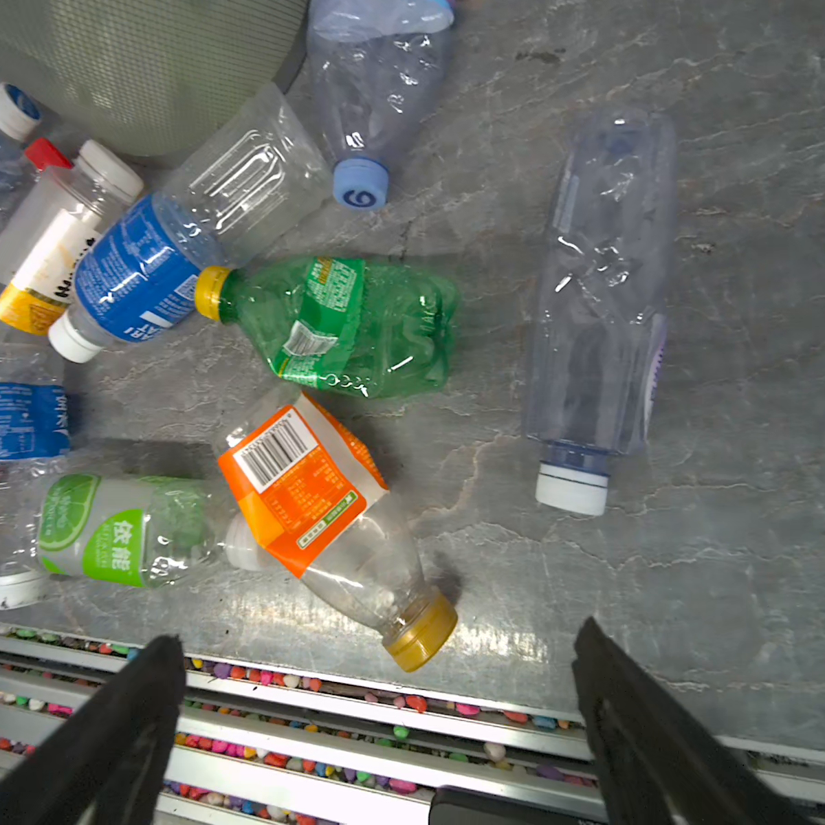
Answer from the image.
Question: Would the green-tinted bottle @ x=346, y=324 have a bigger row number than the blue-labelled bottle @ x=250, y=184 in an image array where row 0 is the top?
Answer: yes

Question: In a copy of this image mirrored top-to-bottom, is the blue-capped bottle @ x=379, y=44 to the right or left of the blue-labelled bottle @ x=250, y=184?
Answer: right

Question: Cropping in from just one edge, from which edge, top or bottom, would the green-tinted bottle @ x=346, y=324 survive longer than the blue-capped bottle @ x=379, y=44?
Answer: top

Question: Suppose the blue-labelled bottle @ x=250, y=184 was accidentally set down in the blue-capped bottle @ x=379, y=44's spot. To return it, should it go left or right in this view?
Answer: left

